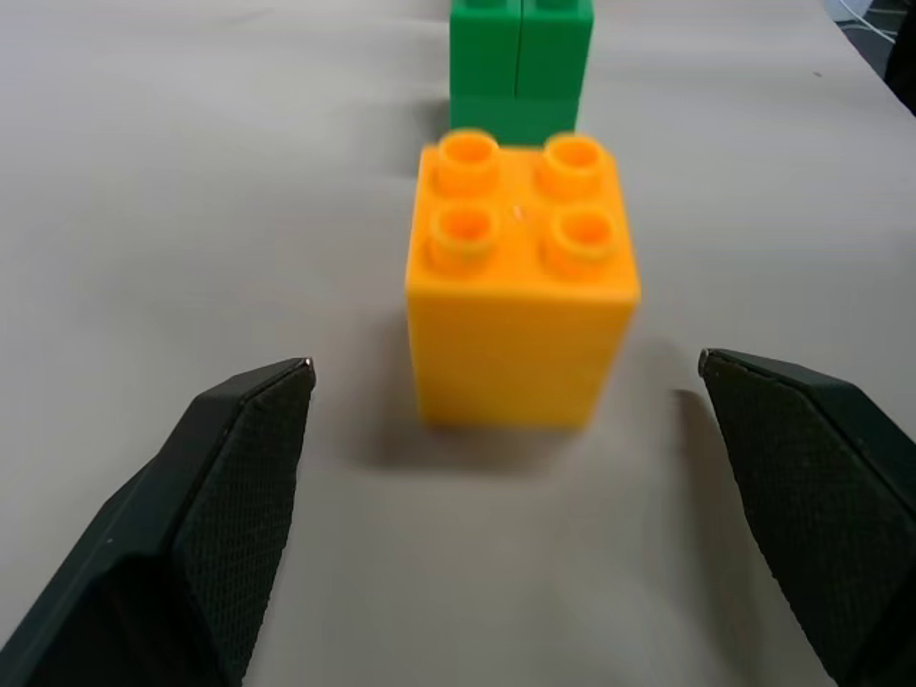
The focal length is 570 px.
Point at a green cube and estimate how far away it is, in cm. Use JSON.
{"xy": [554, 25], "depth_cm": 11.9}
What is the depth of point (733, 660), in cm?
7.6
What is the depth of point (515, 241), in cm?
7.7
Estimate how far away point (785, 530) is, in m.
0.075
